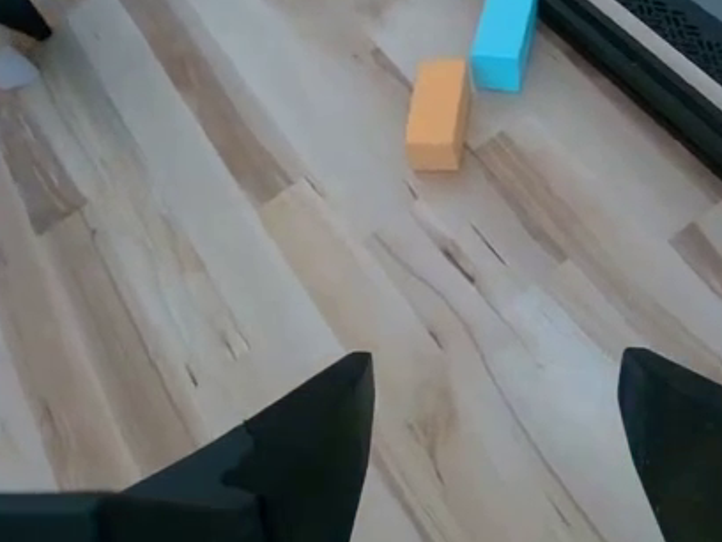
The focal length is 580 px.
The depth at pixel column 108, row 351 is 0.370 m.
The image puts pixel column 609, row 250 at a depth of 0.302 m.
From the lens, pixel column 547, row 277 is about 0.307 m away.
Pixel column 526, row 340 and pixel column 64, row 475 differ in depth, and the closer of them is pixel column 526, row 340.
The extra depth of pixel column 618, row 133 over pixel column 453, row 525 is 0.051 m.
